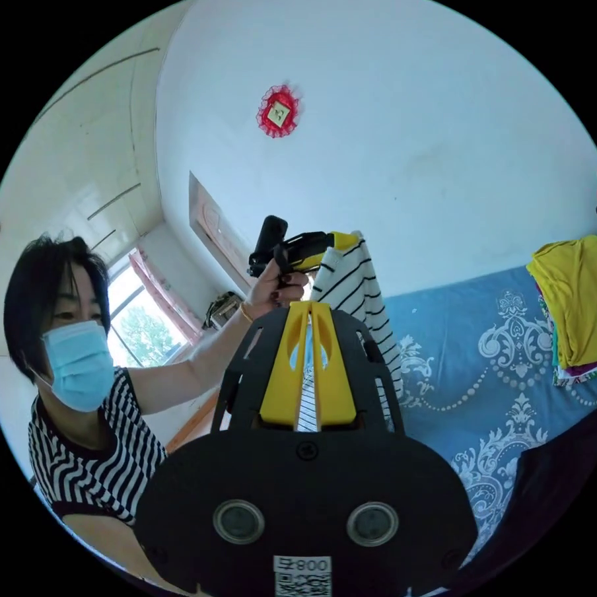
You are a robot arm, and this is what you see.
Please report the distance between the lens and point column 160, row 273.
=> about 297.6 cm
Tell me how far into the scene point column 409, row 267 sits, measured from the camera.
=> about 78.8 cm
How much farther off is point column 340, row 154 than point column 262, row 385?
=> about 58.6 cm
